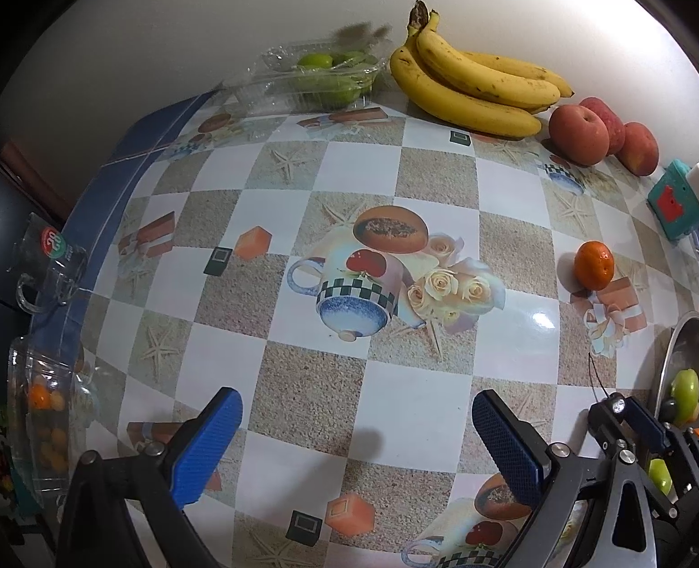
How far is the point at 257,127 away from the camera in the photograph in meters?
0.27

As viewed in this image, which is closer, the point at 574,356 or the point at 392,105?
the point at 574,356

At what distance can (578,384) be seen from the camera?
13.6 cm

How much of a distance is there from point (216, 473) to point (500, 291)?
0.23m

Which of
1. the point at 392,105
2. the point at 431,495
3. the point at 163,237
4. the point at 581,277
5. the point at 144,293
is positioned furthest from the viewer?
the point at 392,105

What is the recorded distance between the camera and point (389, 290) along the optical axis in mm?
178

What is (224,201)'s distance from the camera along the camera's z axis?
22.8 centimetres

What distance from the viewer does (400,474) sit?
133mm

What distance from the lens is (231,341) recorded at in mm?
178

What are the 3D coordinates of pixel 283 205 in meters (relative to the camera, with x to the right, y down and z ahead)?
(-0.054, -0.065, 0.217)

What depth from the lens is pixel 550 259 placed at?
17.4 centimetres

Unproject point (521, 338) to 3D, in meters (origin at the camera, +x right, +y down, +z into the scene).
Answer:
(0.114, 0.034, 0.156)

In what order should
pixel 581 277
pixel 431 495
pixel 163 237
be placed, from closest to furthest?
pixel 431 495 → pixel 581 277 → pixel 163 237

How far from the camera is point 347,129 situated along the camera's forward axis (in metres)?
0.25

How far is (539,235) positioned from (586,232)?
0.06 metres

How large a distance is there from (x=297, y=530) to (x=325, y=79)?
0.39m

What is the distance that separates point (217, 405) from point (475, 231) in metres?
0.19

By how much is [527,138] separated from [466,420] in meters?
0.29

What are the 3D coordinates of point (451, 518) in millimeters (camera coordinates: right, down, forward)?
(63, 142, 116)

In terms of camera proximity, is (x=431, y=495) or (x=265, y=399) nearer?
(x=431, y=495)

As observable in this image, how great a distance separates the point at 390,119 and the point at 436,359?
23.6 centimetres

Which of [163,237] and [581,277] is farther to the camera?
[163,237]

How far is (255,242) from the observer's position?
0.21m
